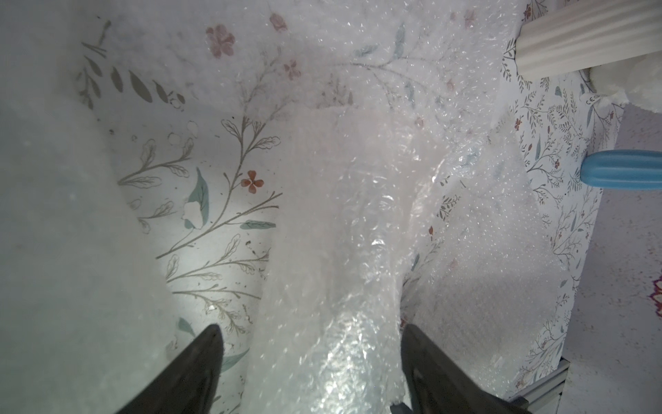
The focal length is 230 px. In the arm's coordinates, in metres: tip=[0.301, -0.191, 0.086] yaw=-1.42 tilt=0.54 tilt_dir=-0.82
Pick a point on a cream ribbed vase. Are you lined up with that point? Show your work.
Cream ribbed vase: pixel (559, 53)
Where the gripper would land: (266, 263)
Offset right in the picture ~ 0.292 m
Offset up in the picture ~ 0.163 m
Picture right, in the arm's axes = (cos(yaw), sin(yaw)) = (cos(-1.42), sin(-1.42)) = (0.150, -0.989)
Picture up, in the arm's axes = (-sin(yaw), cos(yaw)) = (0.989, 0.150)
Move = offset right * picture right + offset up * picture up = 0.292 * (0.150, -0.989) + 0.163 * (0.989, 0.150) = (0.205, -0.264) m
Target = tip + move = (0.301, -0.191) + (0.205, -0.264) = (0.506, -0.455) m
Length of the move = sqrt(0.205**2 + (-0.264)**2) = 0.334 m
Lined up (within 0.02 m)? 0.334 >= 0.02, so no
